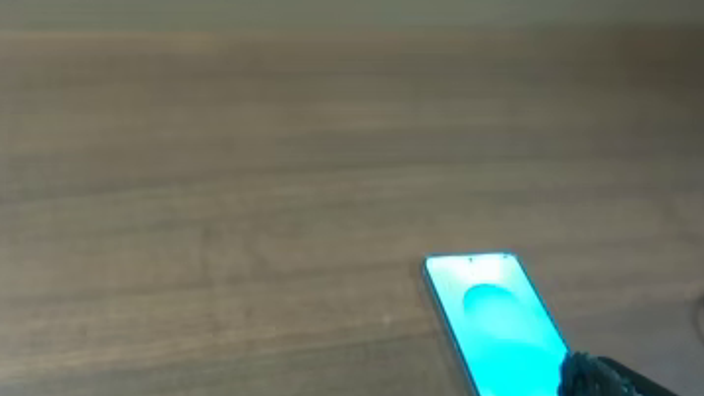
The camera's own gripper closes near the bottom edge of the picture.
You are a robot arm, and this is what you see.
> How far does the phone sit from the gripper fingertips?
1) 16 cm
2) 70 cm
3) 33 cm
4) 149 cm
3
